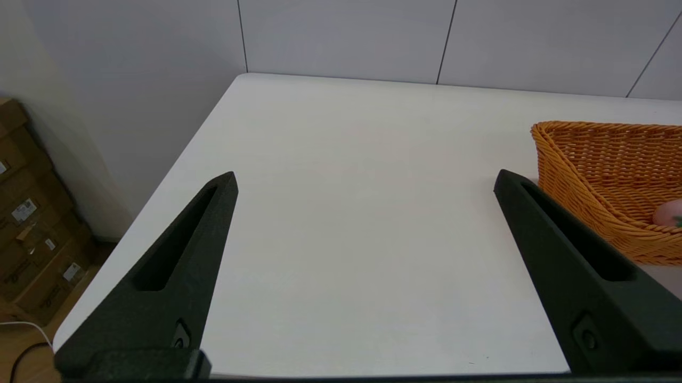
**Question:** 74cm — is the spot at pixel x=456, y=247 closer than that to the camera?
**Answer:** Yes

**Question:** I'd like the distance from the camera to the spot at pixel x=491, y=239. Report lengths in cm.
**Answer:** Around 40.5cm

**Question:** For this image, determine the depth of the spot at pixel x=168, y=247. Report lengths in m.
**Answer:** Around 0.084m

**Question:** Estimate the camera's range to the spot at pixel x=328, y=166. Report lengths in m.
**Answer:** Around 0.484m

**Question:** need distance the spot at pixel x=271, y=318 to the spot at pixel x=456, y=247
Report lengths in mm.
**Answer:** Around 216mm

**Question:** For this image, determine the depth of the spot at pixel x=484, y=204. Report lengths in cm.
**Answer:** Around 45.0cm

